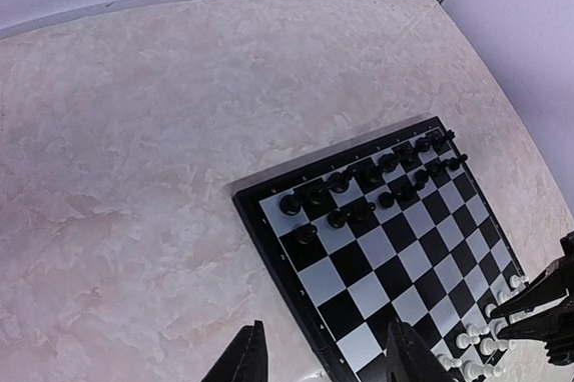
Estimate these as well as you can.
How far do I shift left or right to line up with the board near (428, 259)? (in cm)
right: 10.4 centimeters
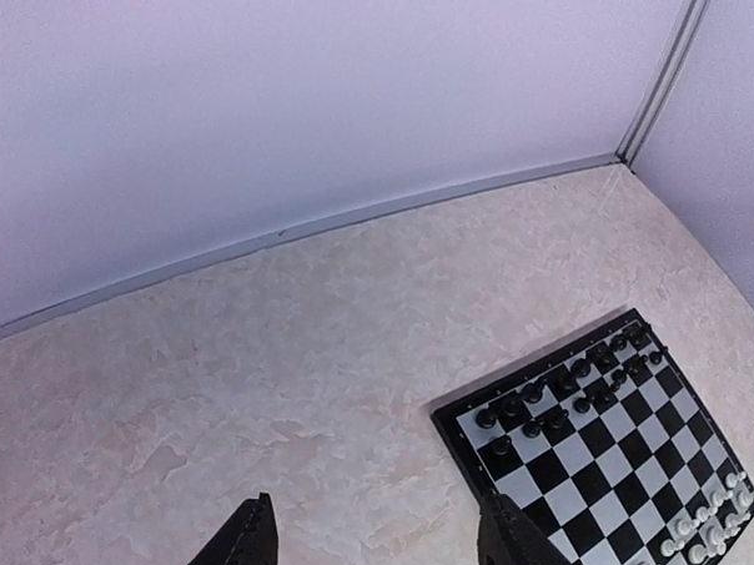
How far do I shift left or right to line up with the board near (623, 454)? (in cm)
right: 23.2 centimeters
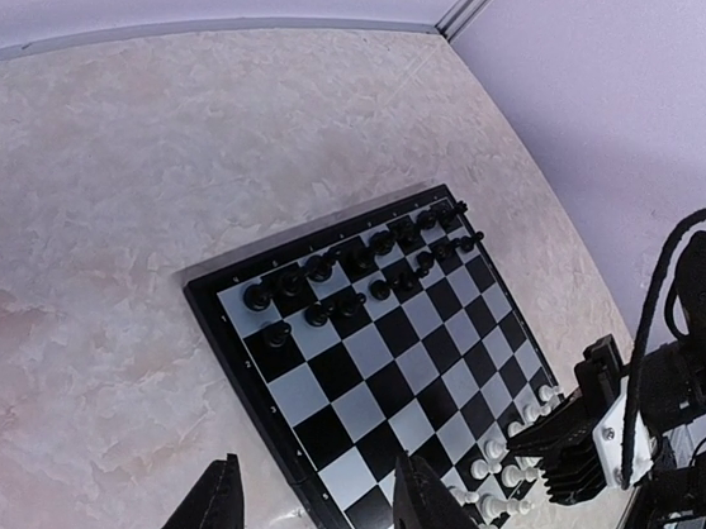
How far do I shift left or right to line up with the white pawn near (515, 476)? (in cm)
right: 16.6 centimeters
